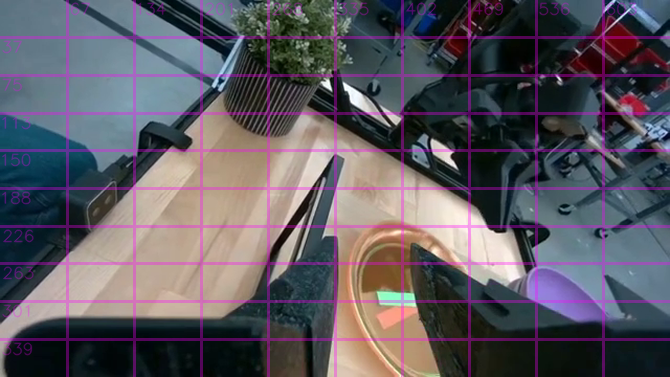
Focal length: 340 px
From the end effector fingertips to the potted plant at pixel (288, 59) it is 39 cm.
